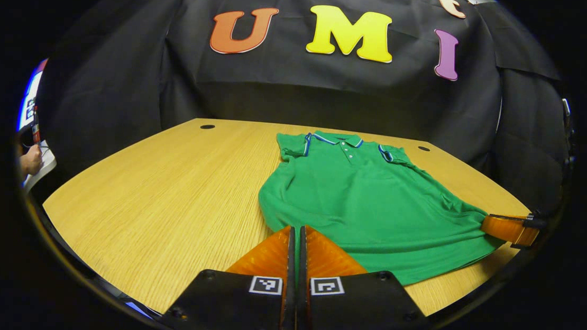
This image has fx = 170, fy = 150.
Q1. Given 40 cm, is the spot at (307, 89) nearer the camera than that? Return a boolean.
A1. false

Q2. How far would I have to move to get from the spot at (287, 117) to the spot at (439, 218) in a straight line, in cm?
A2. About 61.0 cm, straight-line.

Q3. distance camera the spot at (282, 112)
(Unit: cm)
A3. Approximately 63.2 cm.

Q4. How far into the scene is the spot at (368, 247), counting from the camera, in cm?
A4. It's 15.8 cm away.

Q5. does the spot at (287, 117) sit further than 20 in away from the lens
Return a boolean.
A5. true

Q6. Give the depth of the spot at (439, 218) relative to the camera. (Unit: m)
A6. Approximately 0.194 m.

